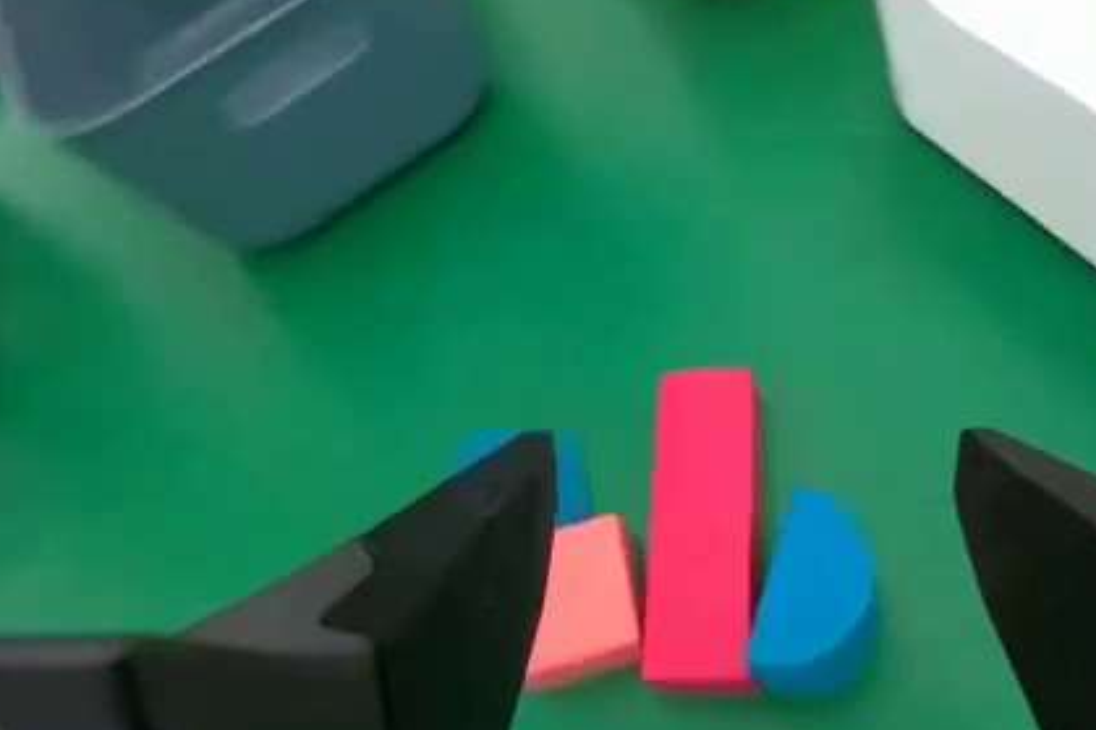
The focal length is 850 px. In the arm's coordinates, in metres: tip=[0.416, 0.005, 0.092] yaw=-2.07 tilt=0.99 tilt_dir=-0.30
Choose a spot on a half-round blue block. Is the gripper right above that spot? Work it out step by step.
Half-round blue block: pixel (814, 624)
Going straight down, the gripper lands at: (824, 603)
Error right in the picture ≈ -0.001 m
Error up in the picture ≈ -0.004 m
Picture right, in the arm's axes = (cos(yaw), sin(yaw)) = (cos(-2.07), sin(-2.07)) = (-0.479, -0.878)
Picture up, in the arm's axes = (-sin(yaw), cos(yaw)) = (0.878, -0.479)
Move = error right * picture right + error up * picture up = -0.001 * (-0.479, -0.878) + (-0.004) * (0.878, -0.479) = (-0.003, 0.003) m
Target = tip + move = (0.416, 0.005) + (-0.003, 0.003) = (0.413, 0.008) m
Length of the move = sqrt((-0.003)^2 + 0.003^2) = 0.004 m
Lined up (within 0.02 m)? 0.004 < 0.02, so yes
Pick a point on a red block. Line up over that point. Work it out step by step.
Red block: pixel (704, 495)
Going straight down, the gripper lands at: (824, 603)
Error right in the picture ≈ -0.026 m
Error up in the picture ≈ 0.030 m
Picture right, in the arm's axes = (cos(yaw), sin(yaw)) = (cos(-2.07), sin(-2.07)) = (-0.479, -0.878)
Picture up, in the arm's axes = (-sin(yaw), cos(yaw)) = (0.878, -0.479)
Move = error right * picture right + error up * picture up = -0.026 * (-0.479, -0.878) + 0.030 * (0.878, -0.479) = (0.039, 0.008) m
Target = tip + move = (0.416, 0.005) + (0.039, 0.008) = (0.455, 0.013) m
Length of the move = sqrt(0.039^2 + 0.008^2) = 0.040 m
Lined up before moving (within 0.02 m)? 0.040 >= 0.02, so no
